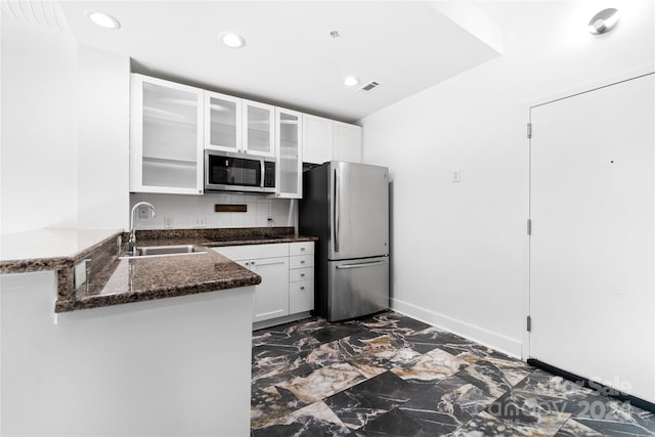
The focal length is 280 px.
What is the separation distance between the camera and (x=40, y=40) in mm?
2168

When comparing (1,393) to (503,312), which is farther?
(503,312)

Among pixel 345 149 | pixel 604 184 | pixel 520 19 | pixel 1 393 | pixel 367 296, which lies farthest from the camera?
pixel 345 149

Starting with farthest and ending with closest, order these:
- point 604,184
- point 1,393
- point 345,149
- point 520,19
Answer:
point 345,149, point 520,19, point 604,184, point 1,393

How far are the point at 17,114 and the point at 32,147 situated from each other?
0.26m

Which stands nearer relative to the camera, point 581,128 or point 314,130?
point 581,128

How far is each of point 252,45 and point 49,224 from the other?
6.79 feet

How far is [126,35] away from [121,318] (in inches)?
85.2

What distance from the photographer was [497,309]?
2.32 m

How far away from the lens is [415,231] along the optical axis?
3.05 metres

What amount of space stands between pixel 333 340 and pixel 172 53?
107 inches

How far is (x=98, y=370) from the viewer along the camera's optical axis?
0.85m

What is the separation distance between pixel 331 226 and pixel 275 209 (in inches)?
36.4

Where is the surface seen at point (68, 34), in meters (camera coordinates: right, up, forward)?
(-2.03, 1.44, 2.23)

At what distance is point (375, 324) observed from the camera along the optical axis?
285cm

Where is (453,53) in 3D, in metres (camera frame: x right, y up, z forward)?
(1.01, 1.32, 2.29)

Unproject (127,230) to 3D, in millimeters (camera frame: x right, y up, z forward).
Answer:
(-1657, -102, 2357)

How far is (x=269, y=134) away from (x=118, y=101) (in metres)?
1.32

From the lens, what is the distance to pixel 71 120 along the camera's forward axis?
226 centimetres

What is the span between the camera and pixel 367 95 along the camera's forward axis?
3.05 m

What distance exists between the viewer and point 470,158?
2.52 m

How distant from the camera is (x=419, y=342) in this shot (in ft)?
8.01

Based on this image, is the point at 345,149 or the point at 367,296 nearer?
the point at 367,296
